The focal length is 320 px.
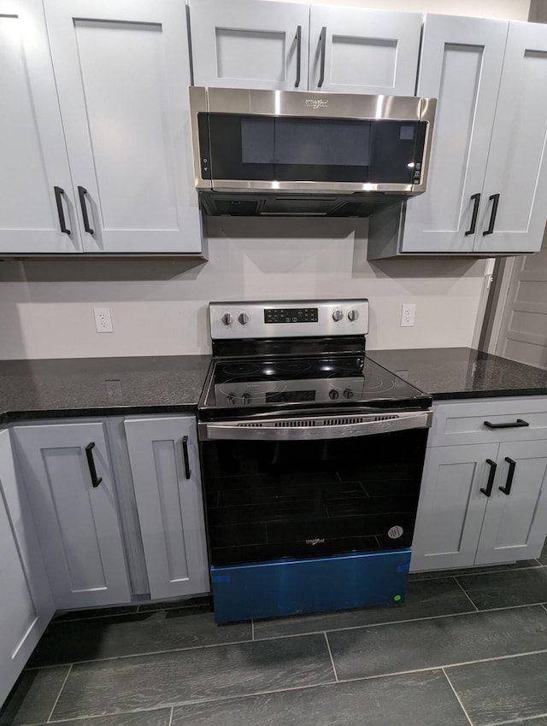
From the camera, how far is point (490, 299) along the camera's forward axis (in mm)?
3035

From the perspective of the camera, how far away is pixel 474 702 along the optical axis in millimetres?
1061

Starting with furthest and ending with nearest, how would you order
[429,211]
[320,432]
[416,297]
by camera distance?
1. [416,297]
2. [429,211]
3. [320,432]

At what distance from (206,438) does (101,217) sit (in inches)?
35.5

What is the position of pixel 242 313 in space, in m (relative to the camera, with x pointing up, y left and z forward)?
(0.23, 0.15, 1.50)

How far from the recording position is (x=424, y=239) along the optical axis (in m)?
1.33

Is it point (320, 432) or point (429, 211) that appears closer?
point (320, 432)

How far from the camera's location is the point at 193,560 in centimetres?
125

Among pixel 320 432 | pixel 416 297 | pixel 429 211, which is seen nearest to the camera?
pixel 320 432

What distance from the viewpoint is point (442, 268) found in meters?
1.68

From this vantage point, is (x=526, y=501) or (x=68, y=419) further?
(x=526, y=501)

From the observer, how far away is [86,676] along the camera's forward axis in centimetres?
112

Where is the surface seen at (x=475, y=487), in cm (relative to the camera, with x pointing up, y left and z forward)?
(-50, -82, 131)

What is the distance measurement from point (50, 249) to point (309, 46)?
3.79 ft

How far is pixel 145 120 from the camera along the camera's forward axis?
44.0 inches

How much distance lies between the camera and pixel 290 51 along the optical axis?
1.09 metres

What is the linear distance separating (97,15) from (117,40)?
77 mm

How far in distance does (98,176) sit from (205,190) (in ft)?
1.31

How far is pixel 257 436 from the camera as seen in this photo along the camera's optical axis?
1.02 metres

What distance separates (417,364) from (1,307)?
197 cm

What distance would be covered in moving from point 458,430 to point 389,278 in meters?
0.83

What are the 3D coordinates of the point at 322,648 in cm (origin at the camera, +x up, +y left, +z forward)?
(-108, -18, 121)
